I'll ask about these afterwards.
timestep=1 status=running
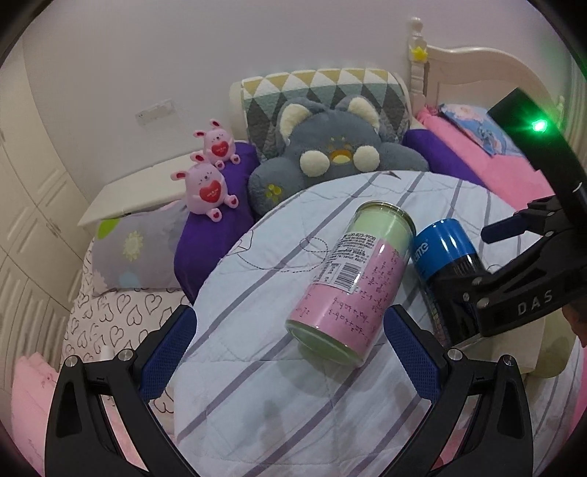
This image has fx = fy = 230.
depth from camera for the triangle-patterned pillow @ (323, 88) roughly 716 mm
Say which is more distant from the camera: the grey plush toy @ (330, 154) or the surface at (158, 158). the surface at (158, 158)
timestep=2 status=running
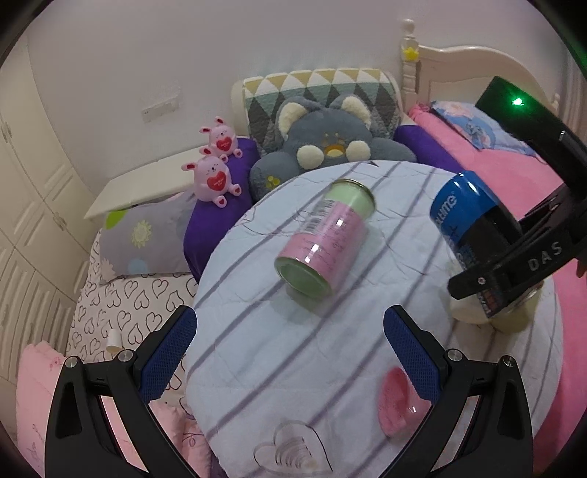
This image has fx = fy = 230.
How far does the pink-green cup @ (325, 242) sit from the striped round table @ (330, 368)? roughly 120 mm
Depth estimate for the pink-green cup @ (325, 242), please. roughly 207 mm
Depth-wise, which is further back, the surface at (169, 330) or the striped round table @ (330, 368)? the striped round table @ (330, 368)
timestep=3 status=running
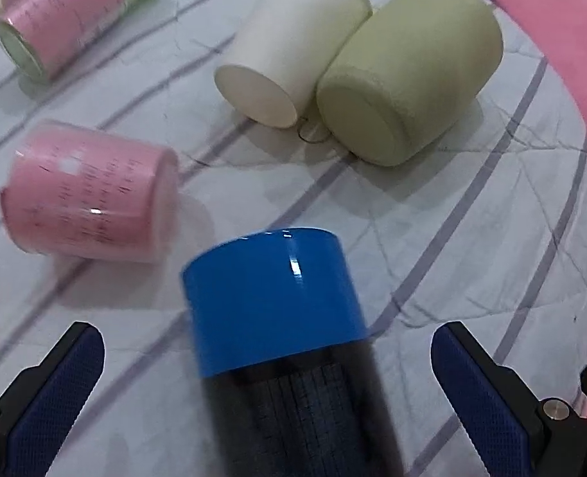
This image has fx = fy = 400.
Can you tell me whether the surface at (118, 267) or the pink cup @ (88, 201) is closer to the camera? the pink cup @ (88, 201)
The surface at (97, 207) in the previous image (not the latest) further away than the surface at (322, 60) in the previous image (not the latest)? yes
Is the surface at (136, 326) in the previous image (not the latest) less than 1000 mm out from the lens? yes
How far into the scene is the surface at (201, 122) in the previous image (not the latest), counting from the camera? roughly 1012 mm
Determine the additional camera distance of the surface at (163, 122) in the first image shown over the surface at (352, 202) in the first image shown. roughly 627 mm
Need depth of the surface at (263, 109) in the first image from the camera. roughly 748 mm
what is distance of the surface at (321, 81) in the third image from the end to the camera roughly 716 mm
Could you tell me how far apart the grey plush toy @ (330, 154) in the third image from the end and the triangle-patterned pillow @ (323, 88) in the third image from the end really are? roughly 304 mm
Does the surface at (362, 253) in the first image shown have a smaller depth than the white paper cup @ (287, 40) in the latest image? yes
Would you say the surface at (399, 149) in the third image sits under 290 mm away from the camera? yes
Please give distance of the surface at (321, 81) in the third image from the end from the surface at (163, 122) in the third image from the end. roughly 789 mm
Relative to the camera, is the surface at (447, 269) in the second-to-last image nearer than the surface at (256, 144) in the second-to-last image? yes
